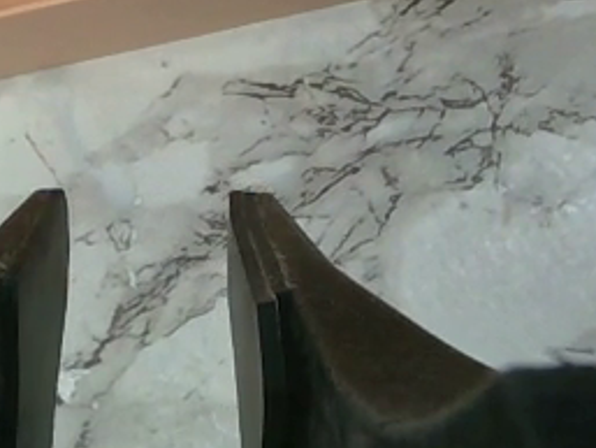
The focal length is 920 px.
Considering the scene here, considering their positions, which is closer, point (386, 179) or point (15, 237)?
point (15, 237)

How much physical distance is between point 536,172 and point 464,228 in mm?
23

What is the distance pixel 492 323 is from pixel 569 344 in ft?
0.059

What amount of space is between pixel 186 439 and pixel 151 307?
36mm

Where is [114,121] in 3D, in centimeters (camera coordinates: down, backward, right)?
(-3.0, -26.2, -5.3)

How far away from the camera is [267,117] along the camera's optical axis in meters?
0.255

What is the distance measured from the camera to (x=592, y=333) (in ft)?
0.769

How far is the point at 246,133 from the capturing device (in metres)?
0.255

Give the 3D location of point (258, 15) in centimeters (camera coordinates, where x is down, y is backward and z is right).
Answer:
(-5.9, -25.4, -1.1)

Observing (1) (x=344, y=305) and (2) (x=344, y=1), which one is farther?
(2) (x=344, y=1)

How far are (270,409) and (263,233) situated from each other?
0.036m

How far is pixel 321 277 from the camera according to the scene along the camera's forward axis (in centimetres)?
10.7

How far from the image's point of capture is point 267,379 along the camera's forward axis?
0.290 feet

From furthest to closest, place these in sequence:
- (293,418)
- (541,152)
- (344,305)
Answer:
(541,152)
(344,305)
(293,418)

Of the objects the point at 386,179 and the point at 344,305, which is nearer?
the point at 344,305

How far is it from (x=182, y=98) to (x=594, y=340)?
0.407ft

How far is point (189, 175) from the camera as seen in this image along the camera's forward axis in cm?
25.7

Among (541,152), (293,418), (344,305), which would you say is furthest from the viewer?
(541,152)

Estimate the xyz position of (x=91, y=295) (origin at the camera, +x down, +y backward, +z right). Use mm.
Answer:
(20, -256, -58)

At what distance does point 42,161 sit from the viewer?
26.5 centimetres

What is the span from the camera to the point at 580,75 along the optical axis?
0.243 meters

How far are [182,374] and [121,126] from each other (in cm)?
7.2

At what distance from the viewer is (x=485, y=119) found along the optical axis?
0.805 feet
